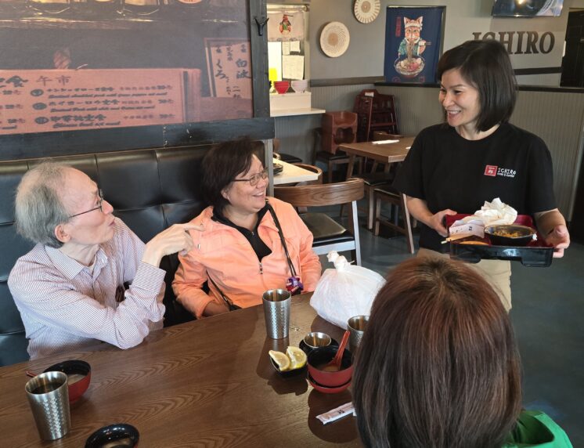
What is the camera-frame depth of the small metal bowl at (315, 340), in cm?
122.9
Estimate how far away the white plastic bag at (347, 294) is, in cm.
133.8
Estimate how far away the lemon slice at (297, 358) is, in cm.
119.4
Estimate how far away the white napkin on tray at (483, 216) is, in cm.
162.3
